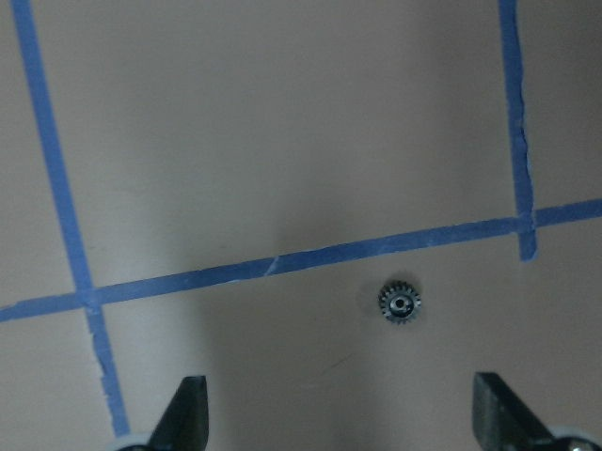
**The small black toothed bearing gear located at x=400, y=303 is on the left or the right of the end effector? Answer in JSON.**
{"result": "right"}

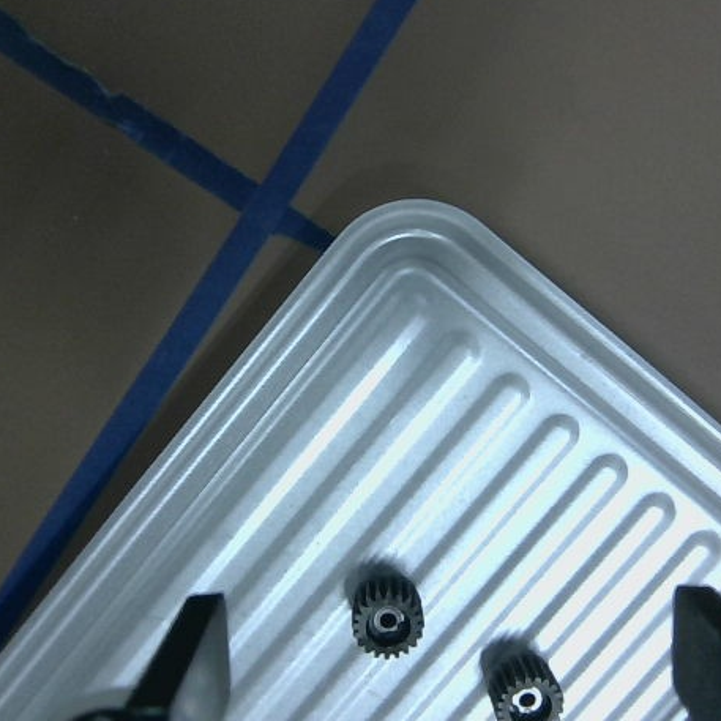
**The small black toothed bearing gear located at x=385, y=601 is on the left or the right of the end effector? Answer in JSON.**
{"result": "left"}

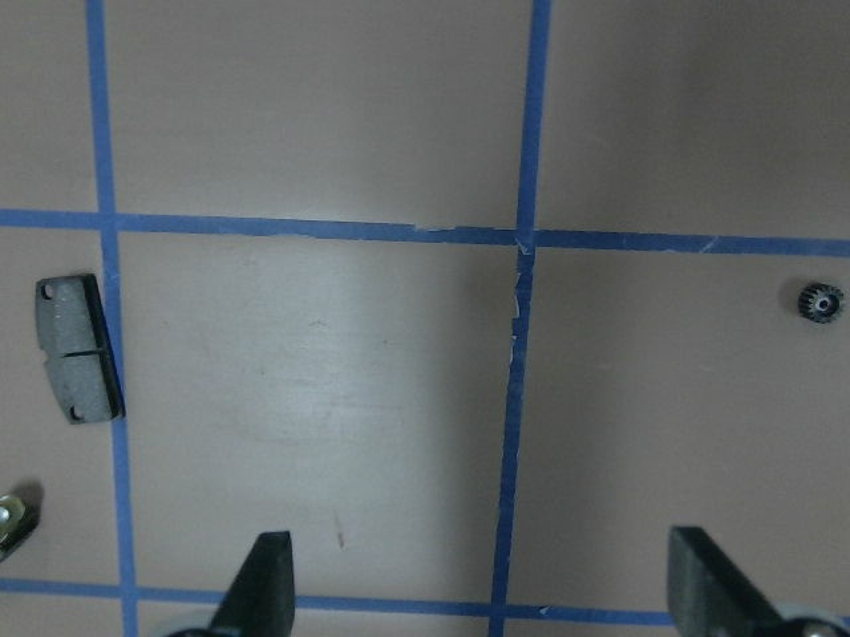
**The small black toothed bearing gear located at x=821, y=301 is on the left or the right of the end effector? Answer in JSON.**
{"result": "right"}

